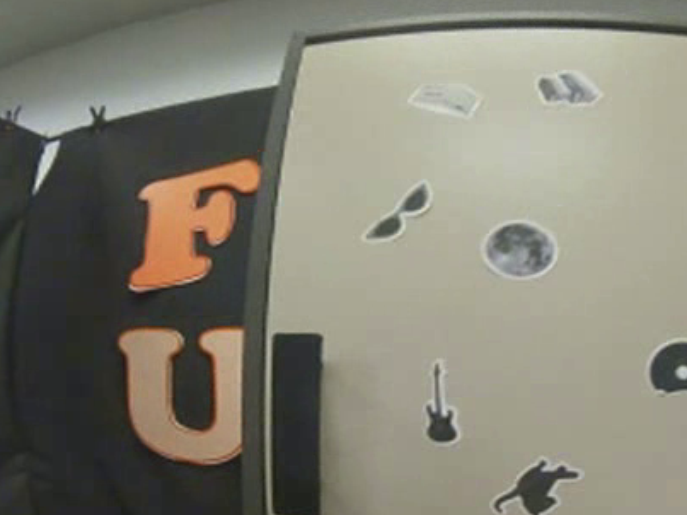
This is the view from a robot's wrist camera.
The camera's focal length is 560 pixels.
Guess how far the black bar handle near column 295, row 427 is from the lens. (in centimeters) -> Approx. 29.8cm
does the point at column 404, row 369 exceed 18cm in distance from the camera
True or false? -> True
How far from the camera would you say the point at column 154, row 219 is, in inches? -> Approx. 35.1in
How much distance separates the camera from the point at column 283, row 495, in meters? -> Approx. 0.289m
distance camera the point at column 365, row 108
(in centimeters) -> Approx. 37.2cm
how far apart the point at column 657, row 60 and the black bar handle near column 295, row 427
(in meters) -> Approx. 0.378m
